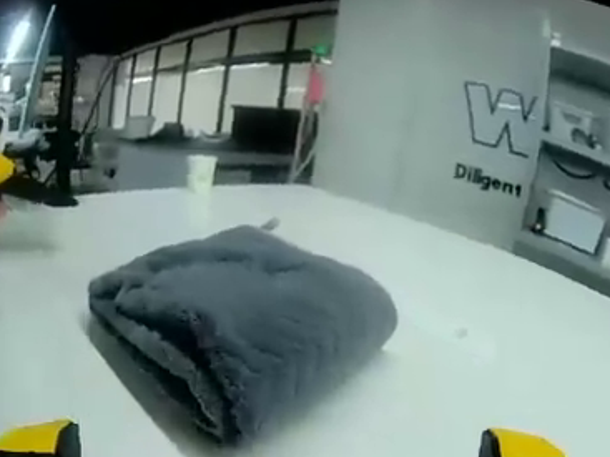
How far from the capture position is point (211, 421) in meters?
0.152

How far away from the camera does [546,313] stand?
0.452 meters

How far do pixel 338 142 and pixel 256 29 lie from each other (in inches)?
90.04

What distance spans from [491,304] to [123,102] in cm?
699.1

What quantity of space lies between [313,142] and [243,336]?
271.4 cm

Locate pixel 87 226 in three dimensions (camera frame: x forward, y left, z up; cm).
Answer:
(46.0, 32.6, 1.1)

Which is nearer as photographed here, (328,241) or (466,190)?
(328,241)

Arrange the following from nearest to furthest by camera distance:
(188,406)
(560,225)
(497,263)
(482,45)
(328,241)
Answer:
1. (188,406)
2. (328,241)
3. (497,263)
4. (560,225)
5. (482,45)

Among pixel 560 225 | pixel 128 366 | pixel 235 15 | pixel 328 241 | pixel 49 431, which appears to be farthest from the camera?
pixel 235 15

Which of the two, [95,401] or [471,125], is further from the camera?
[471,125]

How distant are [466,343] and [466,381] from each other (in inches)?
2.87

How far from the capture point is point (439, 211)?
8.199 feet

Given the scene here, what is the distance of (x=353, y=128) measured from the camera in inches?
106.61

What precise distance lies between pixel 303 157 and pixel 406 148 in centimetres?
82.8

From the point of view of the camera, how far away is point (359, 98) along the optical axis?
104.10 inches

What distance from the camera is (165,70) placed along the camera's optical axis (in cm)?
500.6

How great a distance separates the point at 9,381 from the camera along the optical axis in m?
0.150

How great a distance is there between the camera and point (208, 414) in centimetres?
14.2

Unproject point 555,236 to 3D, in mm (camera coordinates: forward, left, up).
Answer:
(1716, -1503, 3)

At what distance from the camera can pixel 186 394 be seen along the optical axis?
0.540 feet

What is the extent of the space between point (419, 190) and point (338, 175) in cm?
66.5

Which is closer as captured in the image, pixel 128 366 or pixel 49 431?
pixel 49 431

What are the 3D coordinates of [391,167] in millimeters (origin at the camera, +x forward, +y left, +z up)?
(2621, -663, 477)
